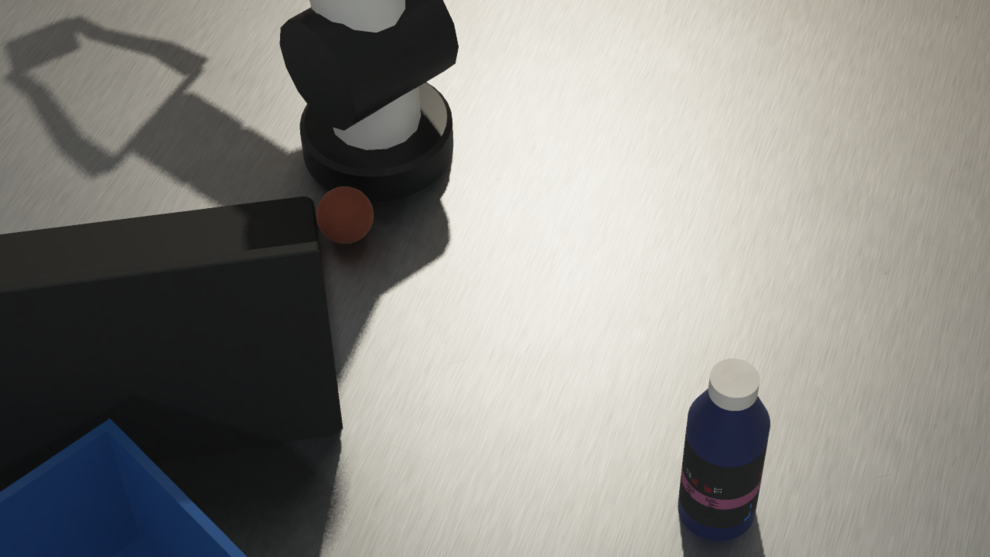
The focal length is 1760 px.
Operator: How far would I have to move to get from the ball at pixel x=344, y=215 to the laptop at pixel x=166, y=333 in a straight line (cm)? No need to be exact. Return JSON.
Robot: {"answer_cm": 25}
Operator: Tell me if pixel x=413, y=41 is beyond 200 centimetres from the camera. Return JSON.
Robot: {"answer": false}
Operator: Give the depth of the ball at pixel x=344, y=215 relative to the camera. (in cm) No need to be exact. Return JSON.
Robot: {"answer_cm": 129}
